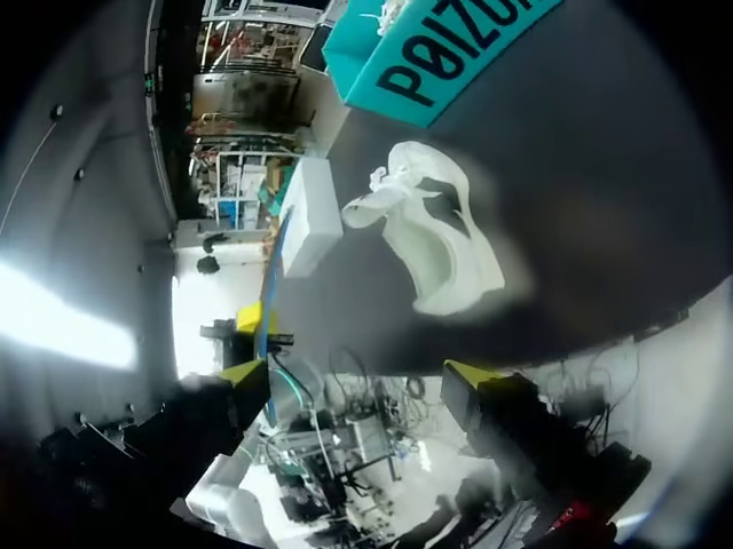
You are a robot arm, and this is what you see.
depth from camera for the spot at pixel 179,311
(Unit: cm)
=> ~368.9cm
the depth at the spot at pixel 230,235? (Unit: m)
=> ~4.777m
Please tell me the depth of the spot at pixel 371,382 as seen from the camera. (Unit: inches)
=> ~79.2in
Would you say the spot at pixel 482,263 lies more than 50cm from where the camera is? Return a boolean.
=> false
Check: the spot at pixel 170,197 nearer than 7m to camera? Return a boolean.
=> true
